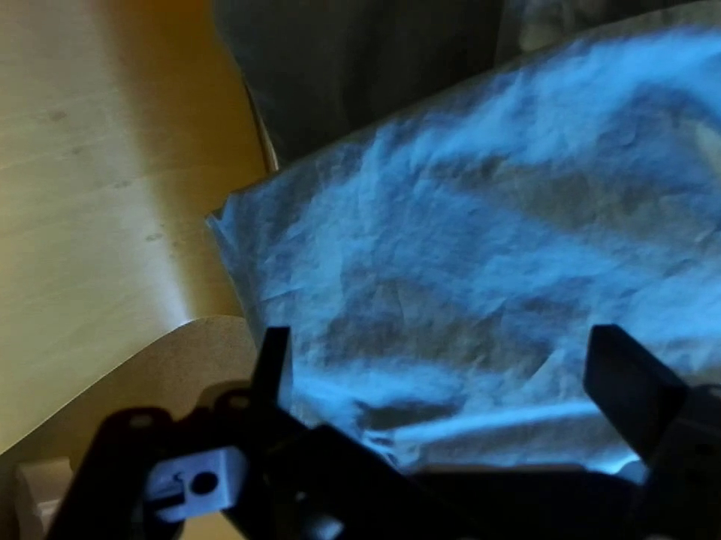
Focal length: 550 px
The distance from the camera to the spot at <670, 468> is 8.9 cm.
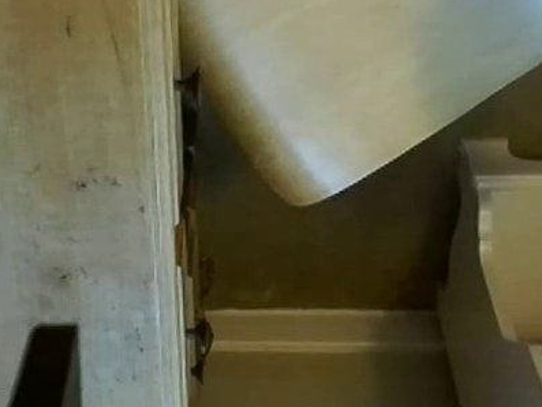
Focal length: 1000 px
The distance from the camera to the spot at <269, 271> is 172.5 cm.
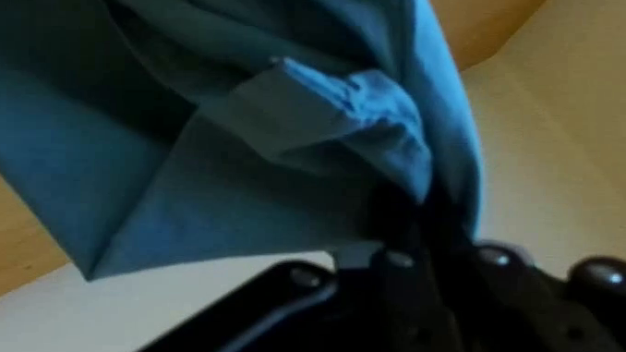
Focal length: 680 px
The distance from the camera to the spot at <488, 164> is 74.3 cm.
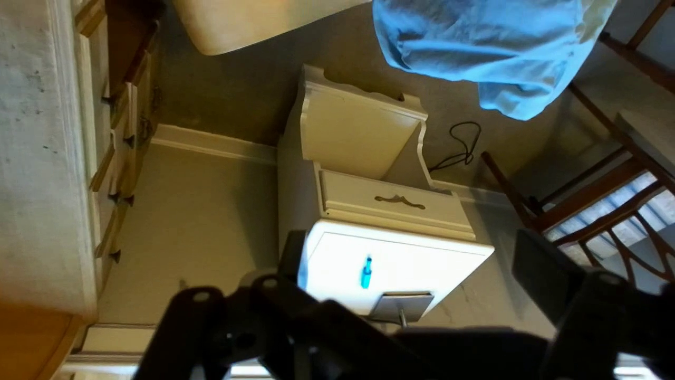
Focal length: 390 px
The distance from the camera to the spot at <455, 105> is 147.5 cm.
